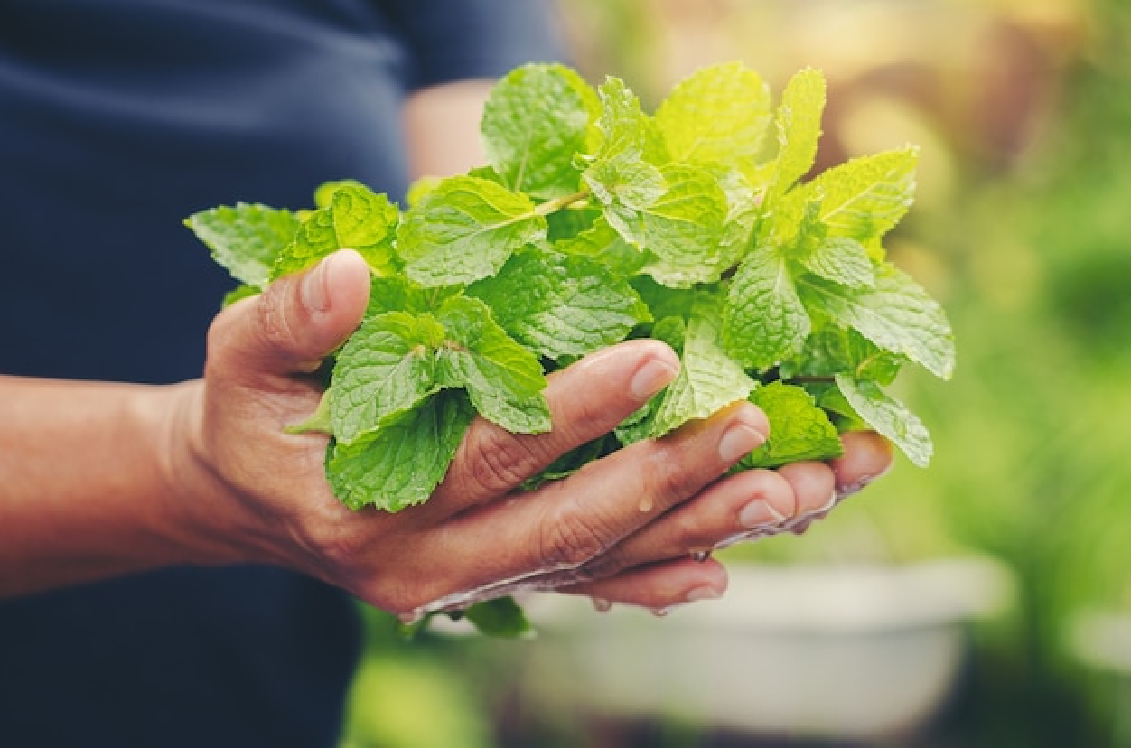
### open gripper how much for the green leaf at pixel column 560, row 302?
Something like 0.027m.

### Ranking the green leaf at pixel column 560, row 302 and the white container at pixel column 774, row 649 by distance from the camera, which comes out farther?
The white container is deeper.

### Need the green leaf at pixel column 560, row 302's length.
I'd say 0.047m.

